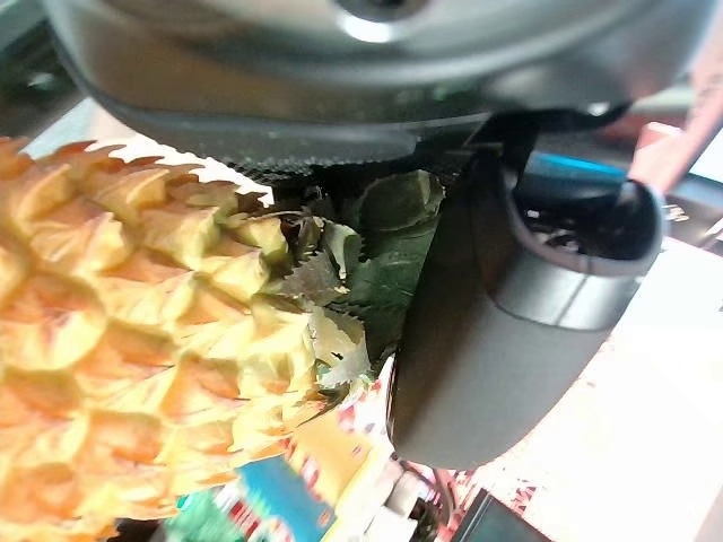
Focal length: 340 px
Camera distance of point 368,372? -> Approximately 9.4 centimetres.
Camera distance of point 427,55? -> Approximately 4.2 centimetres.
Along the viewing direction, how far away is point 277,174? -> Approximately 8.4 centimetres.
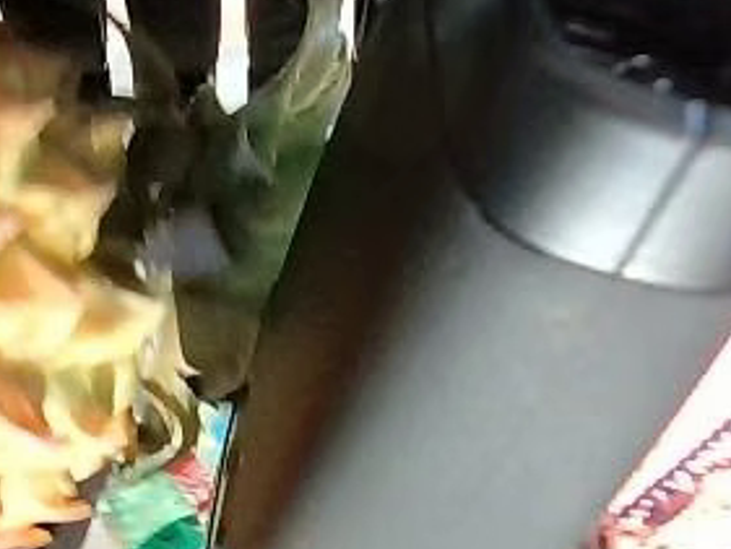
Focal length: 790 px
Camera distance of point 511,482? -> Approximately 6.7 centimetres.
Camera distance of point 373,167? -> Approximately 6.1 centimetres.
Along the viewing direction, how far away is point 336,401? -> Approximately 6.6 centimetres.
